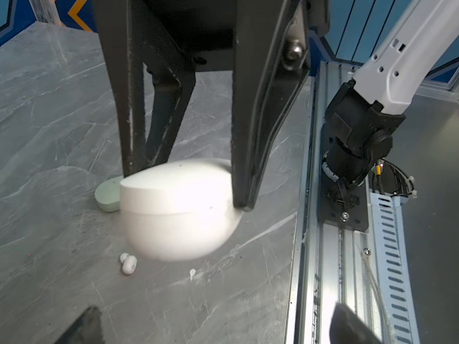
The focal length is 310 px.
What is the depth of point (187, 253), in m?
0.097
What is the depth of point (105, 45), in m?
0.124
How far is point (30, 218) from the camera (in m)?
0.426
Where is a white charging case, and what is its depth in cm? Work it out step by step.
Location: (180, 217)
Edges: (123, 225), (232, 198)
Size in pixels = √((232 − 123)² + (225 − 198)²) = 112 px
Physical size ≈ 3.6 cm
Distance = focal length × physical size / size in pixels = 310 × 3.6 / 112 = 10.0 cm
